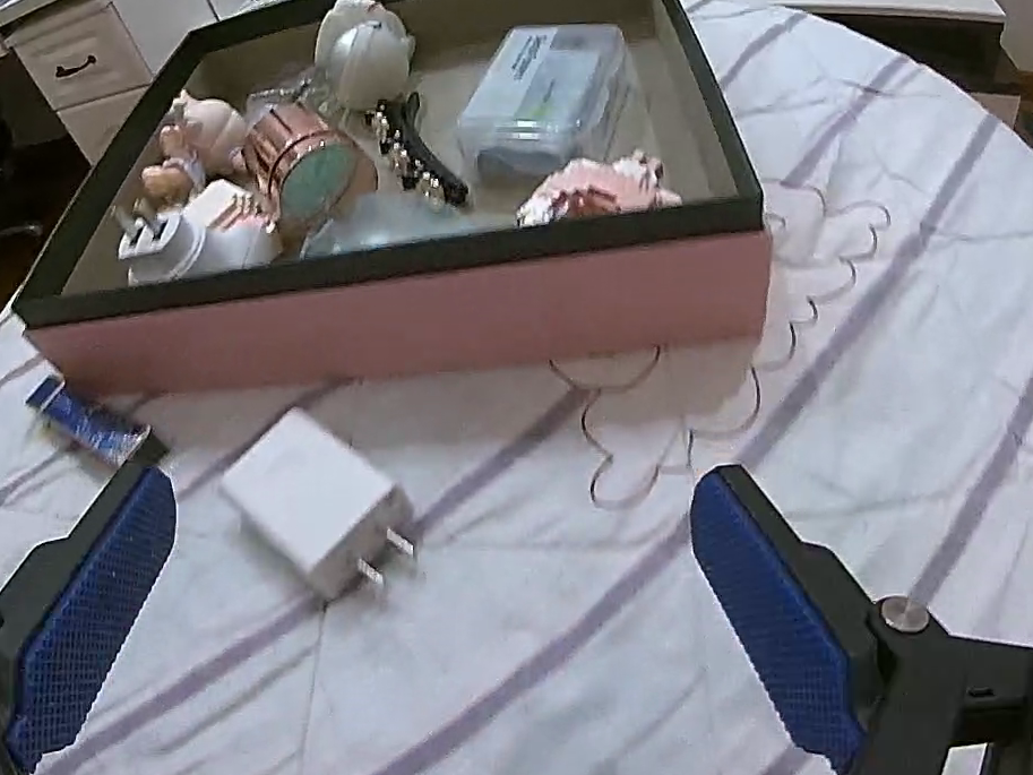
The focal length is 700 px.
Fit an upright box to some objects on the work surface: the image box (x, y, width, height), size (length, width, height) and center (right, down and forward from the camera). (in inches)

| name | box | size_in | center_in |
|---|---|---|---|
| white power adapter | [223, 410, 191, 191] | [2.1, 1.5, 0.7] | [-2.3, 1.5, 8.1] |

